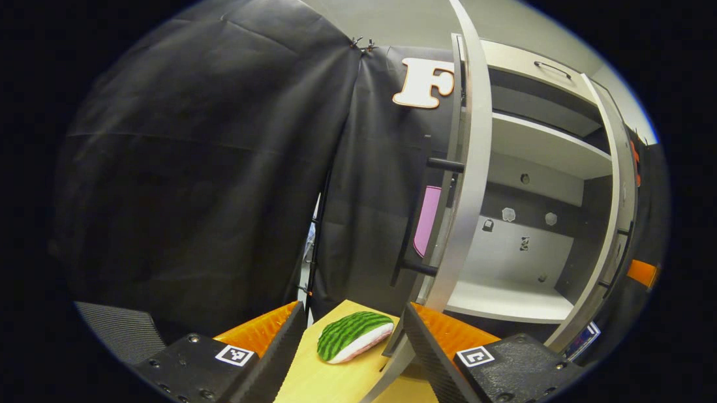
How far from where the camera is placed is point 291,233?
631 millimetres

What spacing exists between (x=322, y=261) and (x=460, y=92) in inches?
29.57

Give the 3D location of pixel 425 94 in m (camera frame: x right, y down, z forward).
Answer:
(0.250, -0.467, 0.668)

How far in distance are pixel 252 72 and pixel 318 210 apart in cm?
57.7

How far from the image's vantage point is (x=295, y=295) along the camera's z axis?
76.8cm

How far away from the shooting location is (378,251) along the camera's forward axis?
76.6 centimetres

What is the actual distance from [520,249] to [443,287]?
0.568 meters

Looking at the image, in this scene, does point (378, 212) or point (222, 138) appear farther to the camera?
point (378, 212)

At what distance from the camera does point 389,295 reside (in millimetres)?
747

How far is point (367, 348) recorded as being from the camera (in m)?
0.444

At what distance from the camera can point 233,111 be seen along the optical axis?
1.270 ft

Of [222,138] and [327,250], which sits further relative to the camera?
[327,250]

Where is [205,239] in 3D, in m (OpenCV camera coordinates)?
(-0.354, 0.093, 0.382)

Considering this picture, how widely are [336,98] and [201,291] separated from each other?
0.826m

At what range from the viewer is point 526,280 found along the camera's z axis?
44.8 cm

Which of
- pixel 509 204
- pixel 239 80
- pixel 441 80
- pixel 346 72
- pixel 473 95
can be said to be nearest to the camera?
pixel 473 95

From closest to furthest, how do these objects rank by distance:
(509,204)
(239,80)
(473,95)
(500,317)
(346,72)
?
(473,95) → (500,317) → (239,80) → (509,204) → (346,72)

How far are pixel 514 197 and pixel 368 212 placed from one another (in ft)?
1.673

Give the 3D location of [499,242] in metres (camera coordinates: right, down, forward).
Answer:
(0.418, 0.129, 0.504)

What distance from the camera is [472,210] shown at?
0.350ft

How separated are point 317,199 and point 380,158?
0.946 feet

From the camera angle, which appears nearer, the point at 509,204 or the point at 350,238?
the point at 509,204

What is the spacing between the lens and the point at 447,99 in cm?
63.7
